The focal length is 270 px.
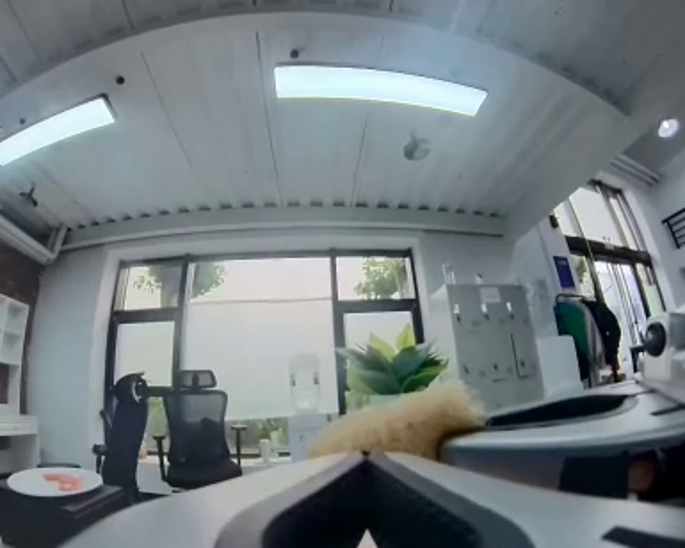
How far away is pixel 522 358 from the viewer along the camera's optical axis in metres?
2.01

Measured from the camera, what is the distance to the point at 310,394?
6.382 ft

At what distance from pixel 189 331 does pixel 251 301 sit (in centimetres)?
74.1

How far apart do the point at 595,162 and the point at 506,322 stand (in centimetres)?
168.3

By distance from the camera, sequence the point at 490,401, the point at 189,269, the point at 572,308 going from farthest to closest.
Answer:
the point at 189,269 → the point at 572,308 → the point at 490,401

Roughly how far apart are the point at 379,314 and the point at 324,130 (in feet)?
5.96

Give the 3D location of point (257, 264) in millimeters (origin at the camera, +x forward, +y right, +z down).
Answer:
(3007, -962, -124)

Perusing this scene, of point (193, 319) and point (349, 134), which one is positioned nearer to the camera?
point (349, 134)

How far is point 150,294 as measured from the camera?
2698 millimetres

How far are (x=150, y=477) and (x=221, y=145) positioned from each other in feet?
9.54

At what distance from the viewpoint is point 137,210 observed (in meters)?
2.52

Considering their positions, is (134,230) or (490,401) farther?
(134,230)

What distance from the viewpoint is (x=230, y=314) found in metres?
2.75

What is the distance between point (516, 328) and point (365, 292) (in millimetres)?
1586

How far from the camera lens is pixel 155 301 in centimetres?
267.2

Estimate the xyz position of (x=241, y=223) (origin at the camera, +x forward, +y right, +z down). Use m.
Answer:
(2.678, -1.021, -0.527)

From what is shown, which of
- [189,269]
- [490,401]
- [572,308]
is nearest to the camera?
[490,401]

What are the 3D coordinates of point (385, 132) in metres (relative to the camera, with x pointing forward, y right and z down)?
(2.038, 0.318, -1.128)

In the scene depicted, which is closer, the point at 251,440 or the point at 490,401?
the point at 490,401

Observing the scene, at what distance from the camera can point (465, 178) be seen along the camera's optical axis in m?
2.51

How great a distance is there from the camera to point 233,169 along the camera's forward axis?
2.28 m

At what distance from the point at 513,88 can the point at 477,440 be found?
235.4 cm

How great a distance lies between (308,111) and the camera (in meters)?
1.83
